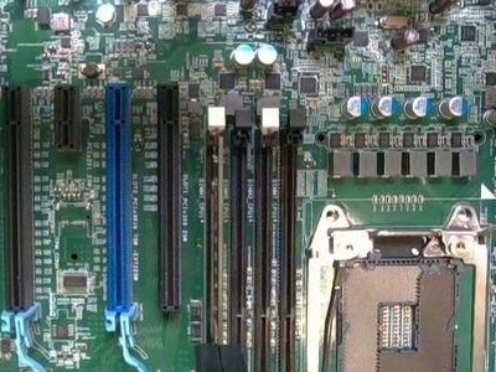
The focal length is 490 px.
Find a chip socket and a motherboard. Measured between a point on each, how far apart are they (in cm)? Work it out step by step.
Chip socket: pixel (397, 306), depth ≈ 20.4 cm
Motherboard: pixel (104, 179), depth ≈ 20.2 cm
Difference in the image plane ≈ 13.4 cm
Depth difference = 20.4 - 20.2 = 0.2 cm
Total distance = √(difference in the image plane² + depth difference²) = √(13.4² + 0.2²) = 13.4 cm
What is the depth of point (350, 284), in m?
0.204
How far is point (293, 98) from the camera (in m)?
0.202
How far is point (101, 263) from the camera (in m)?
0.204
